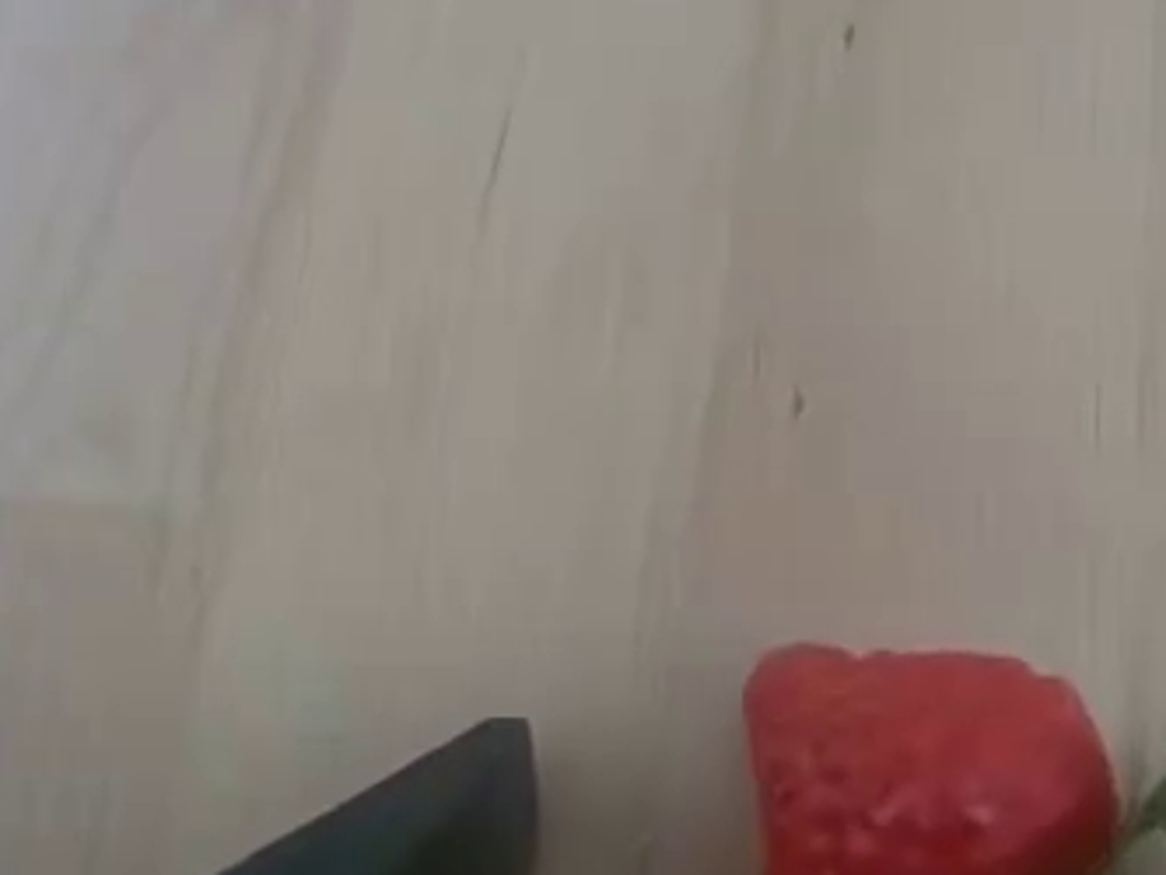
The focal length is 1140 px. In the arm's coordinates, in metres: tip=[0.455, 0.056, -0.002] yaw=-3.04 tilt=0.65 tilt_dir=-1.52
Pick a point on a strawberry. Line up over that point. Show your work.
Strawberry: pixel (926, 754)
Where the gripper would land: (849, 805)
Gap right in the image ≈ 0.005 m
Gap up in the image ≈ 0.002 m
Image right, in the arm's axes = (cos(yaw), sin(yaw)) = (cos(-3.04), sin(-3.04)) = (-0.995, -0.101)
Image up, in the arm's axes = (-sin(yaw), cos(yaw)) = (0.101, -0.995)
Move = gap right × image right + gap up × image up = 0.005 × (-0.995, -0.101) + 0.002 × (0.101, -0.995) = (-0.005, -0.002) m
Target = tip + move = (0.455, 0.056) + (-0.005, -0.002) = (0.450, 0.054) m
Length of the move = √((-0.005)² + (-0.002)²) = 0.005 m
Lined up already (within 0.02 m)? 0.005 < 0.02, so yes
